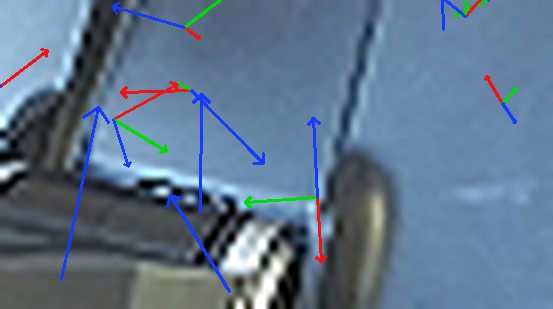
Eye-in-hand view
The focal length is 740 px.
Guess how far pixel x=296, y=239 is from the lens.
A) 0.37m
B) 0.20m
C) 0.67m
A
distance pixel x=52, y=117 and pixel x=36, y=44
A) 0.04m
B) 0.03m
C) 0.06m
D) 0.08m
C
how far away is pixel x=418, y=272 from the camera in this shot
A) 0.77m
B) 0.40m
B
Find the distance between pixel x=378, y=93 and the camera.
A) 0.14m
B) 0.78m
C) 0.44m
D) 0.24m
C
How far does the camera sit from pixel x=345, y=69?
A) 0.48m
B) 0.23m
A
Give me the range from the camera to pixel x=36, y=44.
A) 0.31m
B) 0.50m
B
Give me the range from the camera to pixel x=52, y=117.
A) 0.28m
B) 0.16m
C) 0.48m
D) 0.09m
C
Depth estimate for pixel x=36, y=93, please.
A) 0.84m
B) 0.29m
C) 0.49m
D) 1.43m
C
